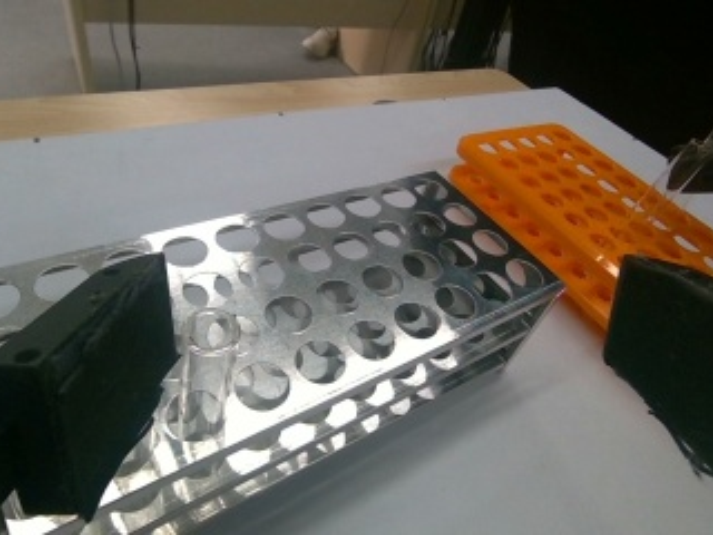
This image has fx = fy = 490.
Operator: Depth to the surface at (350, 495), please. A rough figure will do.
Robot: 22 centimetres
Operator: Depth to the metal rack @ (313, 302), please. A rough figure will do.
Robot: 19 centimetres
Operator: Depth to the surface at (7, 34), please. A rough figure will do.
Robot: 187 centimetres
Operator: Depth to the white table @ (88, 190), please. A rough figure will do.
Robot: 32 centimetres
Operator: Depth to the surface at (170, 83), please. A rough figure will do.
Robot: 177 centimetres
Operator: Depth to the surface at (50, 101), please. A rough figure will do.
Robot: 42 centimetres
